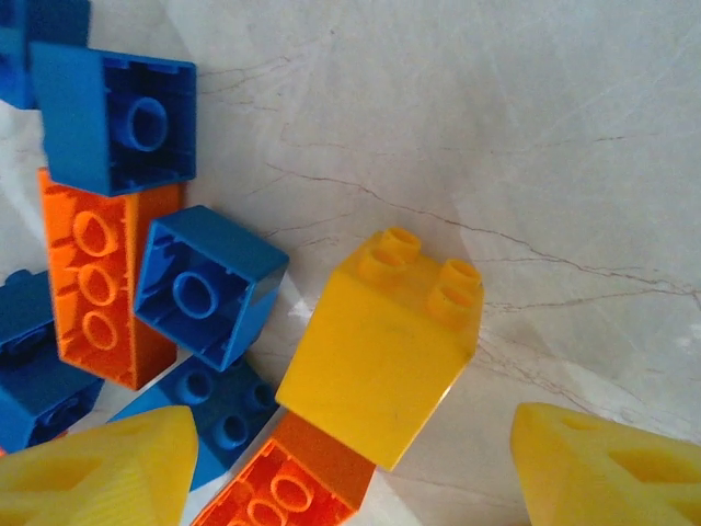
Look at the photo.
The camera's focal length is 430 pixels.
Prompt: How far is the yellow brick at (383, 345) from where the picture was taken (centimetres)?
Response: 8.6

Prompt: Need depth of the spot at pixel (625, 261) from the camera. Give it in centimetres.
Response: 9.4

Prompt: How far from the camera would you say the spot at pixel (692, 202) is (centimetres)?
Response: 8.7

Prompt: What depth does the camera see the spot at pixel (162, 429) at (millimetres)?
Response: 79

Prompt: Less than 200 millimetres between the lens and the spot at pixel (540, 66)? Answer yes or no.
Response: yes

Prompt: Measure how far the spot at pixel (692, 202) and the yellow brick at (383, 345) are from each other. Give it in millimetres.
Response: 69

